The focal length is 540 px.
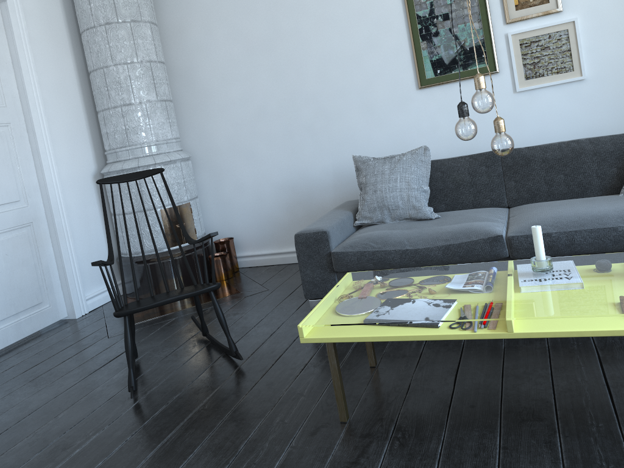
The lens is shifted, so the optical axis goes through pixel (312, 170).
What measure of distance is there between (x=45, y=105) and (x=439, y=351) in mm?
3304

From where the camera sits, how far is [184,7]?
14.8 feet

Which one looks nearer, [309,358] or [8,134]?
[309,358]

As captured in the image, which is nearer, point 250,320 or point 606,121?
point 250,320

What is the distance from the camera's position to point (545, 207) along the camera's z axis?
308 cm

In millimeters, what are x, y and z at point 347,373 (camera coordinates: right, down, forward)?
(152, 880, 2324)

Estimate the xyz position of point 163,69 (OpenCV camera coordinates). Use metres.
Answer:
(-1.21, -0.82, 4.37)

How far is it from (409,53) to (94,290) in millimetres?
3023

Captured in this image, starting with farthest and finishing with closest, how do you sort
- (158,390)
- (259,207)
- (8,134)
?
(259,207), (8,134), (158,390)

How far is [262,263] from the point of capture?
4.56m

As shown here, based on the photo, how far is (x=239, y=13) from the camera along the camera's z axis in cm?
435

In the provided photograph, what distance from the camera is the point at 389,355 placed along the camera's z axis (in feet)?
7.93

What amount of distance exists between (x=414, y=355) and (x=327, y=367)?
1.28ft

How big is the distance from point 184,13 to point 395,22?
1.81 meters

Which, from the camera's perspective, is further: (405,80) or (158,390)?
(405,80)

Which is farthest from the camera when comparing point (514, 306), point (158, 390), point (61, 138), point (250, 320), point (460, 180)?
point (514, 306)

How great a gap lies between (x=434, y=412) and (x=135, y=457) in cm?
110

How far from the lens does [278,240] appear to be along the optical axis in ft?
14.8

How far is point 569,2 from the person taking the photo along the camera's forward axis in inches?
138

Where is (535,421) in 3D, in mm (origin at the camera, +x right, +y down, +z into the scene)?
(728, 819, 1744)

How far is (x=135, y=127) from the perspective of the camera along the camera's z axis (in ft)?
13.6

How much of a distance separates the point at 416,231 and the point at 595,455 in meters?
1.65

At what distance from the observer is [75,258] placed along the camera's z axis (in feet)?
13.3
